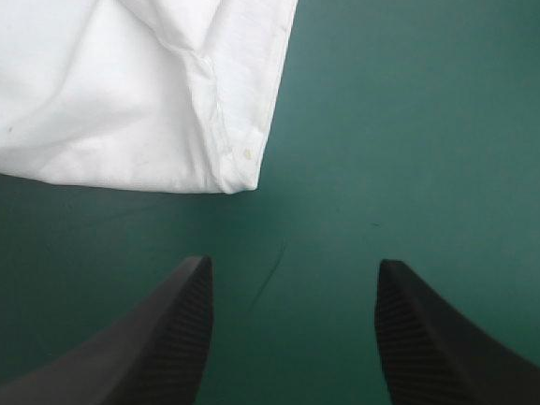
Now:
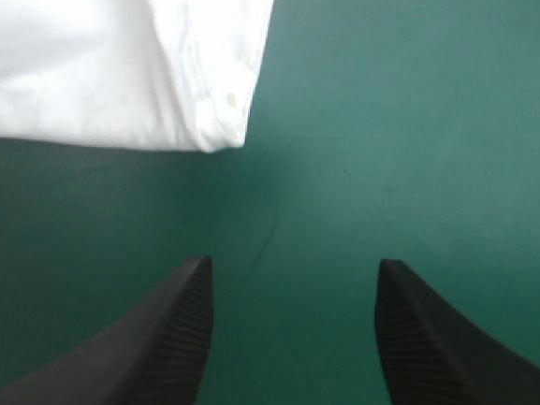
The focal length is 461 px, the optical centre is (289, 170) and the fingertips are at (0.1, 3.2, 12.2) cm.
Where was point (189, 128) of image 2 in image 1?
[215, 175]
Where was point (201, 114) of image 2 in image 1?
[224, 165]
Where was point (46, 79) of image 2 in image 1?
[106, 141]
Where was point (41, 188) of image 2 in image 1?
[97, 224]
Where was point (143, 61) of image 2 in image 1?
[181, 127]
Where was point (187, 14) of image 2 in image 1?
[216, 93]
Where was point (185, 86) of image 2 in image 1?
[213, 145]
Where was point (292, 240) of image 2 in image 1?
[294, 269]
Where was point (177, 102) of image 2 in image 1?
[206, 156]
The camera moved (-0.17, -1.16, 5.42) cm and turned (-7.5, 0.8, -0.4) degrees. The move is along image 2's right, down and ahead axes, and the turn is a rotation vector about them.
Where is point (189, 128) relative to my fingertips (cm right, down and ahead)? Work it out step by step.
Match in image 1: (215, 175)
Lens distortion: small
With the camera's turn undone = (215, 175) rotated by (7.5, -0.8, 0.4) degrees = (208, 114)
Parallax in x = 208 - 189 = 19 px
Pixels from centre = 208 - 289 = -81 px
Depth = (focal length * move right - pixels from centre * move ahead) / parallax = (461 * (-0.17) - (-81) * 5.42) / 19 = (-78.37 - (-439.02)) / 19 = 360.65 / 19 = 19.0 cm
Right of the camera = (x - centre x) * depth / focal length = (189 - 289) * 19.0 / 461 = -4.1 cm
Down from the camera = (y - centre y) * depth / focal length = (128 - 170) * 19.0 / 461 = -1.7 cm
Offset = (right, down, depth) - fingertips = (-4.1, -1.7, 19.0) - (0.1, 3.2, 12.2) = (-4.2, -4.9, 6.8) cm
Between the fingers? no
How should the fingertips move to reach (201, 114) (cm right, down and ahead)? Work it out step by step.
Match in image 1: (224, 165)
Lens distortion: small
With the camera's turn undone = (224, 165) rotated by (7.5, -0.8, 0.4) degrees = (217, 104)
Parallax in x = 217 - 201 = 16 px
Pixels from centre = 217 - 289 = -72 px
Depth = (focal length * move right - pixels from centre * move ahead) / parallax = (461 * (-0.17) - (-72) * 5.42) / 16 = (-78.37 - (-390.24)) / 16 = 311.87 / 16 = 19.5 cm
Right of the camera = (x - centre x) * depth / focal length = (201 - 289) * 19.5 / 461 = -3.7 cm
Down from the camera = (y - centre y) * depth / focal length = (114 - 170) * 19.5 / 461 = -2.4 cm
Offset = (right, down, depth) - fingertips = (-3.7, -2.4, 19.5) - (0.1, 3.2, 12.2) = (-3.8, -5.6, 7.3) cm
Between the fingers? no
